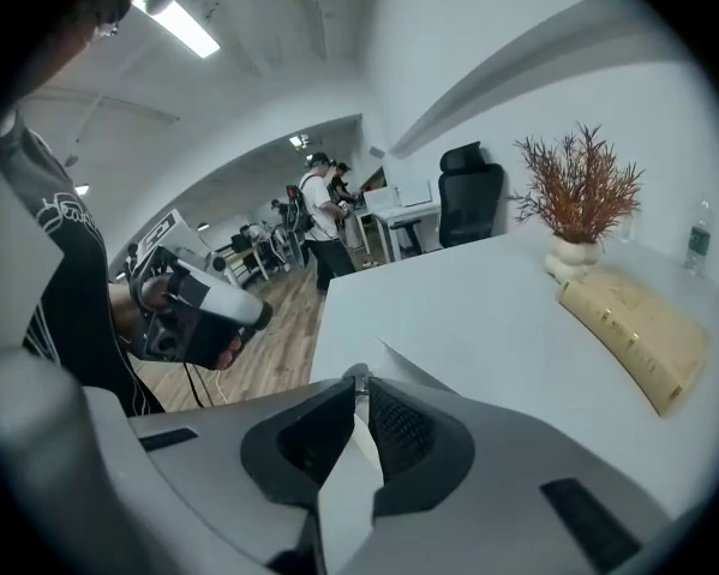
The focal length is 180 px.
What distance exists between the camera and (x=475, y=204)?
927 millimetres

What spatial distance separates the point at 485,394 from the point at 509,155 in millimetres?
1123

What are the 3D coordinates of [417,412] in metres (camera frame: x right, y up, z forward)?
(0.024, -0.052, 0.065)

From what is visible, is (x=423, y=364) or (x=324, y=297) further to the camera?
(x=324, y=297)

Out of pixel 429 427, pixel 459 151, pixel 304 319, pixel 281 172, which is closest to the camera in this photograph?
pixel 429 427

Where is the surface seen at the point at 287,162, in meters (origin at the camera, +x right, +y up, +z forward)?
(-1.538, 2.675, 3.326)

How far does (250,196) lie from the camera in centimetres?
349.7

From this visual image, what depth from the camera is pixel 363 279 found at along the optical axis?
0.479 m

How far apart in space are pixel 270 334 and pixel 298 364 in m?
0.654

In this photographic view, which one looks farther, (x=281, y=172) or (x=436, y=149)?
(x=281, y=172)

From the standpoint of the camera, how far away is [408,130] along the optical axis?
1324mm

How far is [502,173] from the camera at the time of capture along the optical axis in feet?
2.404

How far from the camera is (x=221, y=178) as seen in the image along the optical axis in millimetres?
3131

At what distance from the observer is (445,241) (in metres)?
1.235

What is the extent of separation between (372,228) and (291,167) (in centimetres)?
236.0

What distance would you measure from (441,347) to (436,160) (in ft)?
5.770

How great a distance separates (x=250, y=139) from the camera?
1.876 metres

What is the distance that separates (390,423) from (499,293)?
1.011 ft

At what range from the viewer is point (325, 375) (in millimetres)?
231

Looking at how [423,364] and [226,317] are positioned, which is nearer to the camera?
[226,317]

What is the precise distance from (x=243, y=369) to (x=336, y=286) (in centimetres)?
150.7

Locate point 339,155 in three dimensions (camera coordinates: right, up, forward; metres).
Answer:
(-0.468, 3.015, 3.634)

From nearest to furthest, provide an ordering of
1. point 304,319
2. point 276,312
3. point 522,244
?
1. point 522,244
2. point 304,319
3. point 276,312
